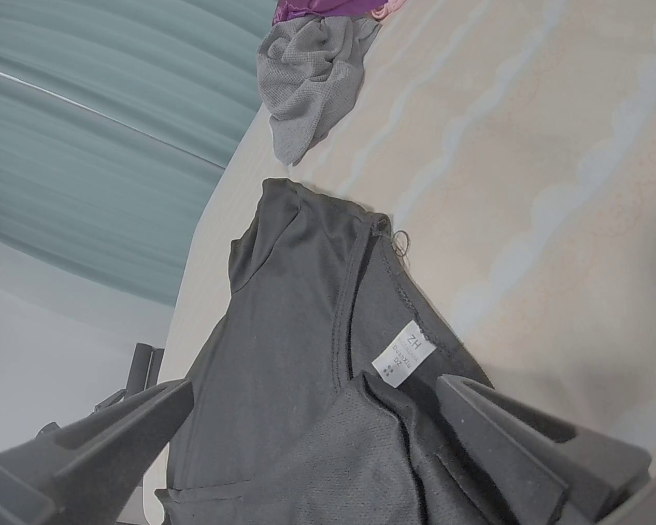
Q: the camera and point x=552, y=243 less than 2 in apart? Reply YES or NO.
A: NO
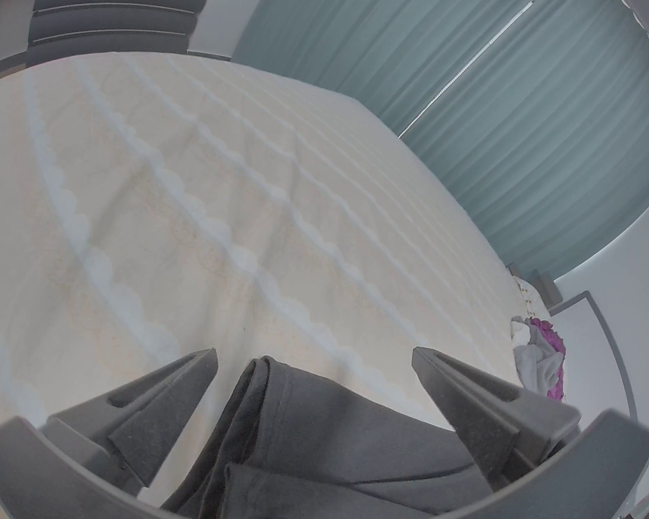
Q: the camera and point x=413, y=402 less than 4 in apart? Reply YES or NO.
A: NO
